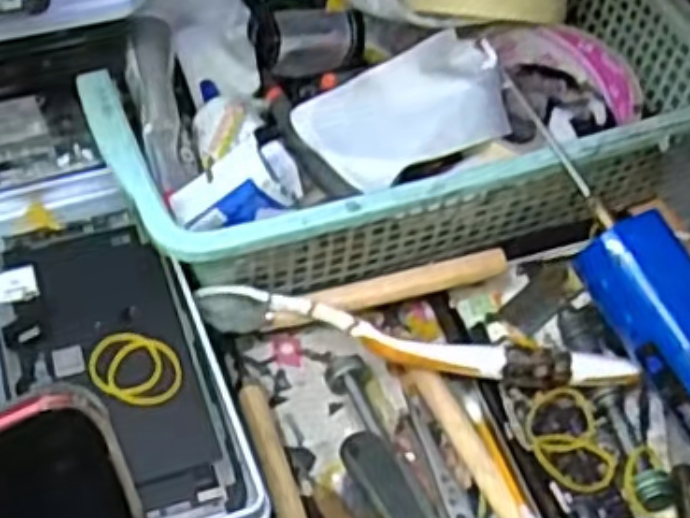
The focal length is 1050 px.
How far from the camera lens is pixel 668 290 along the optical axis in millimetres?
389

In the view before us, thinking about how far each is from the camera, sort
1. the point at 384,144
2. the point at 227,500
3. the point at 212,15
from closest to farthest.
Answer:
the point at 227,500 < the point at 384,144 < the point at 212,15

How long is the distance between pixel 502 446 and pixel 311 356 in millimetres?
91

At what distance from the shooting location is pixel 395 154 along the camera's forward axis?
1.452ft

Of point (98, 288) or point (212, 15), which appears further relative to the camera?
point (212, 15)

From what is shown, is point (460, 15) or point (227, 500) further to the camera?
point (460, 15)

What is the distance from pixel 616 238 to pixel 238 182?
0.147 m

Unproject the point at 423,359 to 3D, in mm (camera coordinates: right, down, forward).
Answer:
(31, 40, 416)

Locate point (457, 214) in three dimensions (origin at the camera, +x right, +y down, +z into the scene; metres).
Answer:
(0.047, -0.019, 0.441)

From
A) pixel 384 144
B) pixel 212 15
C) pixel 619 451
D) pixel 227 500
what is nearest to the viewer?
pixel 227 500

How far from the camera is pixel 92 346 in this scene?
1.319 ft

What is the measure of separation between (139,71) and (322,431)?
6.90 inches

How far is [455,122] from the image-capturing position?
1.471 ft

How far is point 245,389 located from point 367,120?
129mm

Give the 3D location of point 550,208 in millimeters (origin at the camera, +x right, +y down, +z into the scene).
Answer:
(90, -22, 463)

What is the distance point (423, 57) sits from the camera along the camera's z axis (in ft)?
1.568

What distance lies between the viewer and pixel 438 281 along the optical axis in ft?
1.459

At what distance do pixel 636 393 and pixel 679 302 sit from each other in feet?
0.173

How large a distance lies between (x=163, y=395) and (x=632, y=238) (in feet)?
0.608

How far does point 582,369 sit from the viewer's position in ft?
1.347

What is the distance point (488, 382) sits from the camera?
0.416 meters

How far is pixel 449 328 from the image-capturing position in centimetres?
44.2
